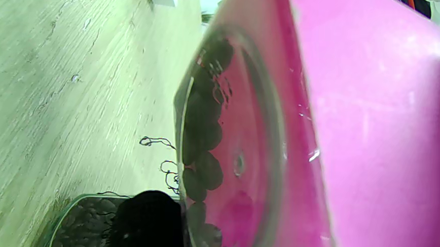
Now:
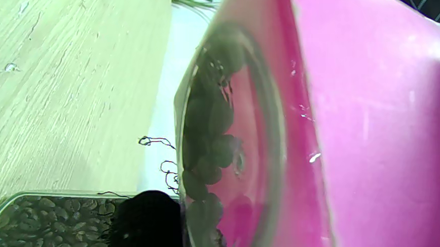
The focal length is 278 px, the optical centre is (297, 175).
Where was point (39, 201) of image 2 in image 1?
[100, 202]
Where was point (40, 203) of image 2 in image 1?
[101, 204]
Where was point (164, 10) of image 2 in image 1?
[195, 28]
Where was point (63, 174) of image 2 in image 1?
[114, 180]
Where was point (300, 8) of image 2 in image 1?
moved
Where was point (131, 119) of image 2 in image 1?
[168, 130]
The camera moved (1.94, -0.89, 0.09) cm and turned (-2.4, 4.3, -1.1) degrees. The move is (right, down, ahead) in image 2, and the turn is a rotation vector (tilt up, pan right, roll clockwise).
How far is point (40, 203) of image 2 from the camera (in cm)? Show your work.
Match in image 1: (101, 204)
Lens distortion: too large to triangulate
Depth by eye ~ 17.9 cm
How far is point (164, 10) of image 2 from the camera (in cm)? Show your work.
Match in image 1: (195, 28)
Lens distortion: small
Corrected for the turn = (195, 28) rotated by (2.4, -4.3, 1.1) degrees = (171, 6)
Disparity in x = 171 - 164 = 7 px, too small to triangulate
Depth by eye ~ 70.1 cm
